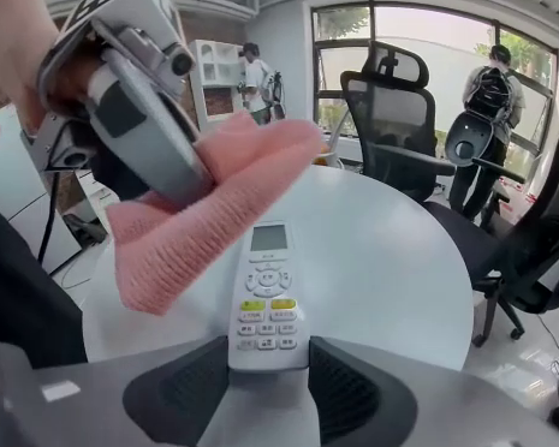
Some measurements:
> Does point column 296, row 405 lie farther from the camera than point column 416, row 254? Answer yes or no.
No.
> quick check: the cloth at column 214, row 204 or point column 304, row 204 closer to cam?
cloth at column 214, row 204
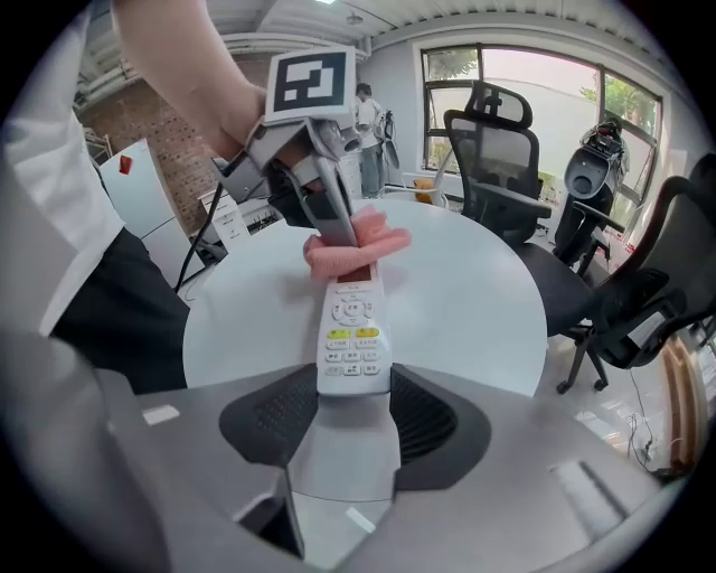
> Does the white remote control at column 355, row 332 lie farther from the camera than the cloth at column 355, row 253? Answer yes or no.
No.
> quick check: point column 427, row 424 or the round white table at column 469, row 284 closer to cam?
point column 427, row 424
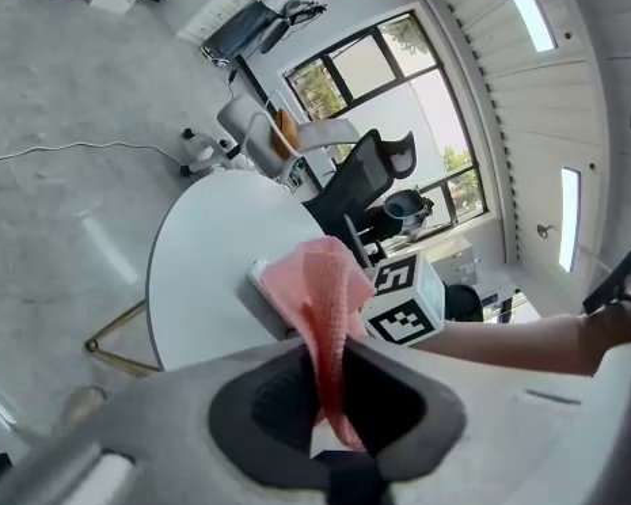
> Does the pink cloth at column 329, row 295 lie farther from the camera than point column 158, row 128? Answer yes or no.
No.
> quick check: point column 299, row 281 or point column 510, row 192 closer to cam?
point column 299, row 281
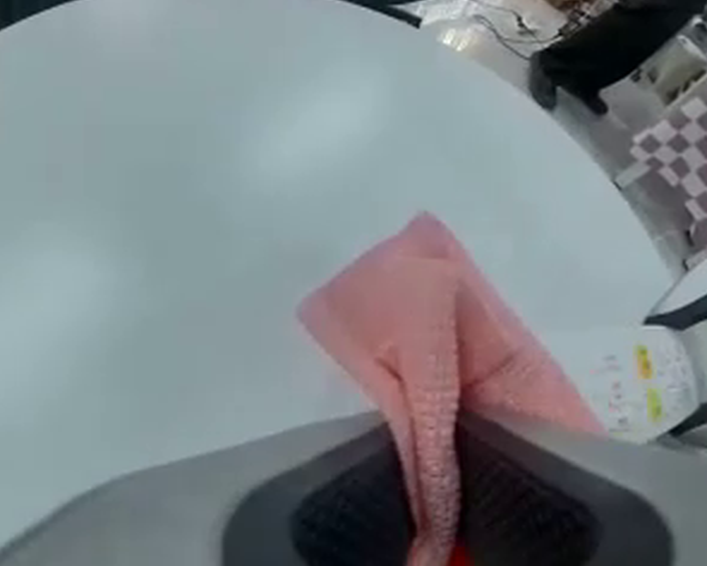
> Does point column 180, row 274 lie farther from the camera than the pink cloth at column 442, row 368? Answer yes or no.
Yes.
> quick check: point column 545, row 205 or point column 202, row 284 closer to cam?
point column 202, row 284
